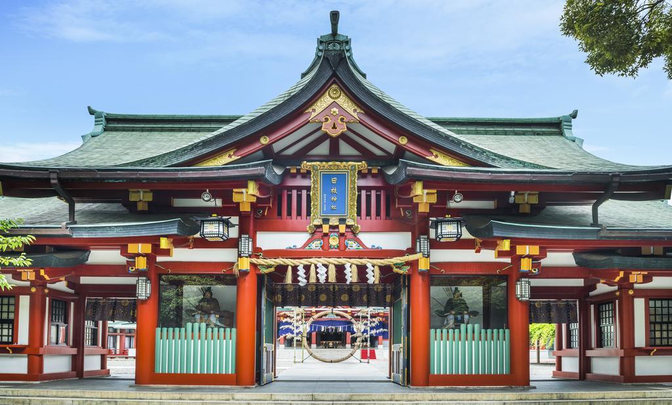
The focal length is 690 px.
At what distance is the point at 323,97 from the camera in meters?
16.0

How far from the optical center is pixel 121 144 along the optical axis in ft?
72.1

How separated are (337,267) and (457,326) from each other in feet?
10.9

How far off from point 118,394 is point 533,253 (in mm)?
9719

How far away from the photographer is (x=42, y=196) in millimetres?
17594

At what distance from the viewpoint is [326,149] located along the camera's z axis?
56.2ft

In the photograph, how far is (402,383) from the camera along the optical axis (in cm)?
1672

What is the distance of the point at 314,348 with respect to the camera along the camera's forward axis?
52156 millimetres

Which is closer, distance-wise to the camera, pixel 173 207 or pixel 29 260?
pixel 29 260

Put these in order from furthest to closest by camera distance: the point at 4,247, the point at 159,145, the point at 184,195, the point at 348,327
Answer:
the point at 348,327
the point at 159,145
the point at 184,195
the point at 4,247

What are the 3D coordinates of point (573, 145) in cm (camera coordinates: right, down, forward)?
(766, -185, 2220)

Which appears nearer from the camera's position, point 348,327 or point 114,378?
point 114,378

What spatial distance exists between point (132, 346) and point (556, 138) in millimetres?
45889

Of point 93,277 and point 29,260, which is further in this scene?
point 93,277

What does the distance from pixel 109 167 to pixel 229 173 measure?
284 centimetres

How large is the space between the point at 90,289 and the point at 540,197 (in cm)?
1282

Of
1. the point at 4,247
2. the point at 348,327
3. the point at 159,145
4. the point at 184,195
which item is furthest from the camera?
the point at 348,327

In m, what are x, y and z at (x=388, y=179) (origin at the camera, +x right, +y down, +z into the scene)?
(1.24, -0.55, 16.19)

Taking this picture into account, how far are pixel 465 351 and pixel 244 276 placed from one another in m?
5.54

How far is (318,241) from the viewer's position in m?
16.8

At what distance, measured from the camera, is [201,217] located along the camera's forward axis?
1673 centimetres

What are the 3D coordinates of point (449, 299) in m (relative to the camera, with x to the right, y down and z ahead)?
(2.81, 2.40, 17.08)

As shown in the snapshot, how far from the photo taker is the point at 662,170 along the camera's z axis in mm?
15766
